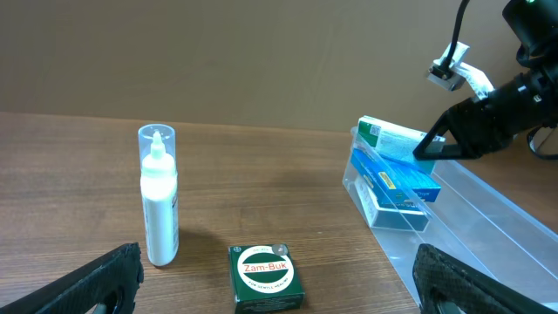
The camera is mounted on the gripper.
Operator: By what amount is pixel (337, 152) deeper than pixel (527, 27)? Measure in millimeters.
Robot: 313 mm
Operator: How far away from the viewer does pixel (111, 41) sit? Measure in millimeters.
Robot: 480 mm
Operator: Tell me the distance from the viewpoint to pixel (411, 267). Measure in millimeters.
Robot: 325 mm
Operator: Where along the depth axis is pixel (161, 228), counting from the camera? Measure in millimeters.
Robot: 258 mm
